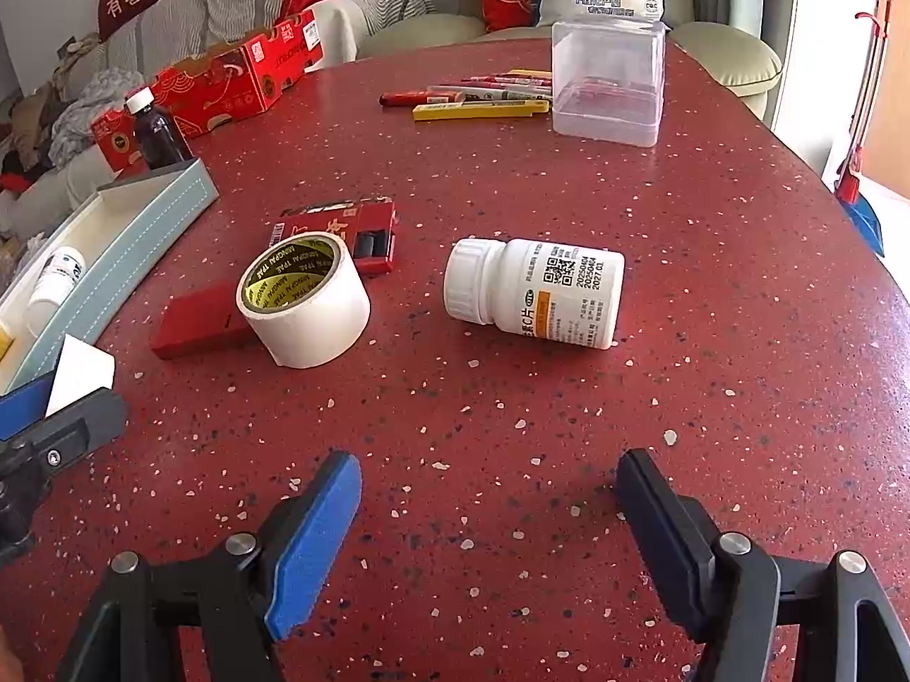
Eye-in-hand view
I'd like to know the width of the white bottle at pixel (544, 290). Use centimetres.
3.1 centimetres

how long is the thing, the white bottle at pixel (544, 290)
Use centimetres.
5.6 centimetres

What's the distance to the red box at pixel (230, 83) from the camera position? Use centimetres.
36.4 centimetres

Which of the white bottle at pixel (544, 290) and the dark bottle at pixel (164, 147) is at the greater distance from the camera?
the dark bottle

